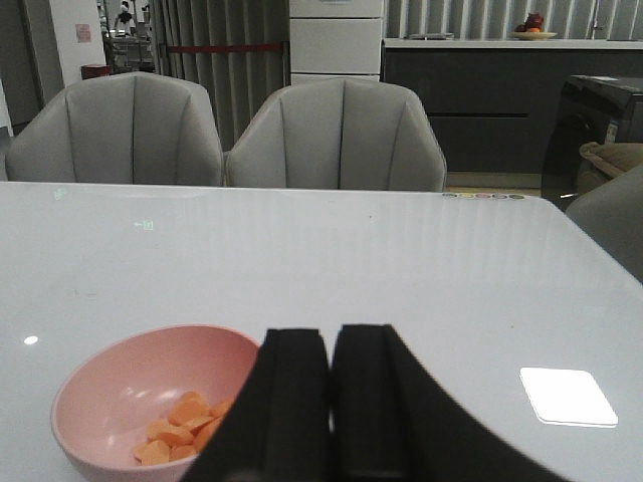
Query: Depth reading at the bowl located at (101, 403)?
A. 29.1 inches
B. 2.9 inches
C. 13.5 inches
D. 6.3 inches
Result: C.
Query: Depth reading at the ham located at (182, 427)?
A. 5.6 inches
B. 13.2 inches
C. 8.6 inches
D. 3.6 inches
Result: B.
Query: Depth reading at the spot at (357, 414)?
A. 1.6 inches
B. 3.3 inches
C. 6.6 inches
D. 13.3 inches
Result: B.
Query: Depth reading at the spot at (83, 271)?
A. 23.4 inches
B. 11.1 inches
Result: A.
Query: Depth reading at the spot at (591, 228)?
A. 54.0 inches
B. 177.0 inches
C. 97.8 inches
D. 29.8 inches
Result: D.
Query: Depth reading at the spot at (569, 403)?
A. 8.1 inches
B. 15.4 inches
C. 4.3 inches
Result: B.
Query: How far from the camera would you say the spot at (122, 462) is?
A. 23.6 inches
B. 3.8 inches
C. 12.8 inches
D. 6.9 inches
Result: C.
